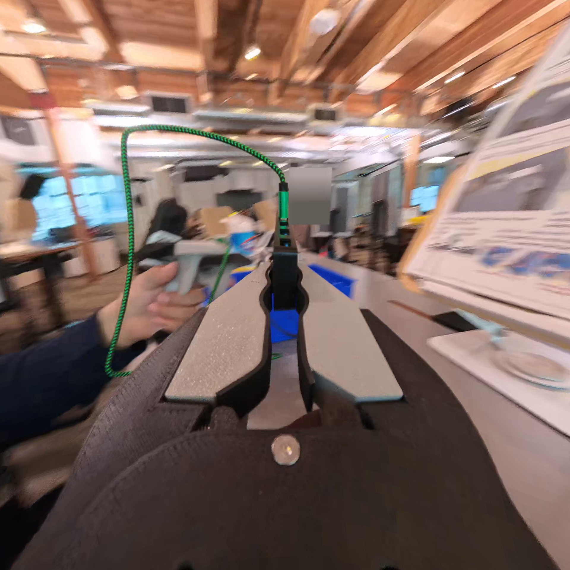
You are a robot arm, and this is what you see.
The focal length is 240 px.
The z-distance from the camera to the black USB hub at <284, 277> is 0.110 m.
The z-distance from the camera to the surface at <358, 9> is 3.026 m.
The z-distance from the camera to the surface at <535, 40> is 3.696 m.
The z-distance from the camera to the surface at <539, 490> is 0.198 m.
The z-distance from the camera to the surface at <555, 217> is 0.259 m.
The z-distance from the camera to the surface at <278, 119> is 4.314 m.
